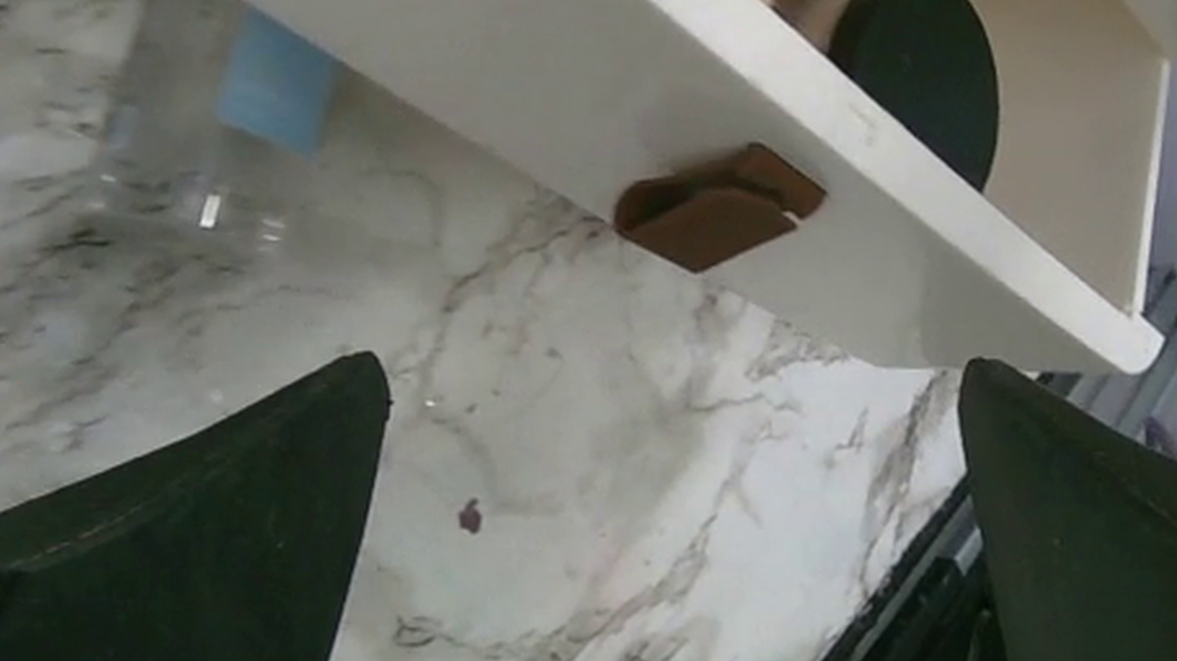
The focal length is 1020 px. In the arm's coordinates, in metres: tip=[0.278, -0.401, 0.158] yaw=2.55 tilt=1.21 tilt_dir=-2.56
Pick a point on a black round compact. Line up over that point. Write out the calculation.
Black round compact: at (909, 40)
Going straight down, the gripper lands at: (270, 395)
Gap right in the image: about 0.087 m
Gap up in the image: about 0.080 m
Image right, in the arm's axes = (cos(yaw), sin(yaw)) = (cos(2.55), sin(2.55)) = (-0.830, 0.558)
Image up, in the arm's axes = (-sin(yaw), cos(yaw)) = (-0.558, -0.830)
Move = gap right * image right + gap up * image up = 0.087 * (-0.830, 0.558) + 0.080 * (-0.558, -0.830) = (-0.117, -0.018) m
New position = tip + move = (0.278, -0.401) + (-0.117, -0.018) = (0.161, -0.419) m
Length of the move = sqrt((-0.117)^2 + (-0.018)^2) = 0.118 m
Lined up before moving (within 0.02 m)? 0.118 >= 0.02, so no
